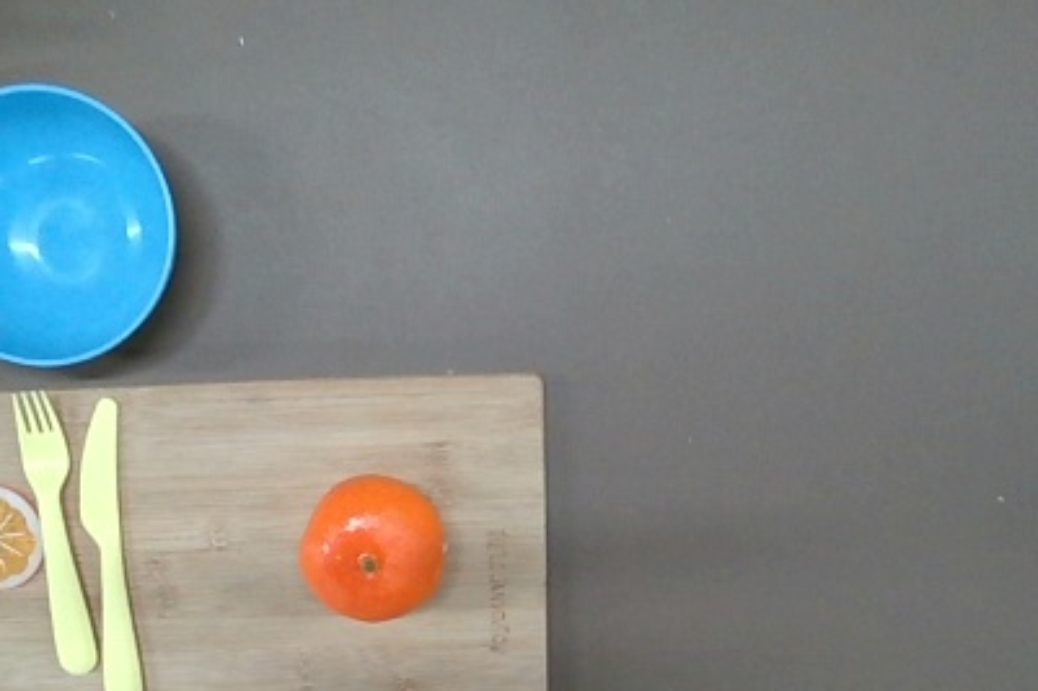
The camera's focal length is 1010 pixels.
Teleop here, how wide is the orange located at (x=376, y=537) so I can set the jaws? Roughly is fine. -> 7 centimetres
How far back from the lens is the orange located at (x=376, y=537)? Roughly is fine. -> 49 centimetres
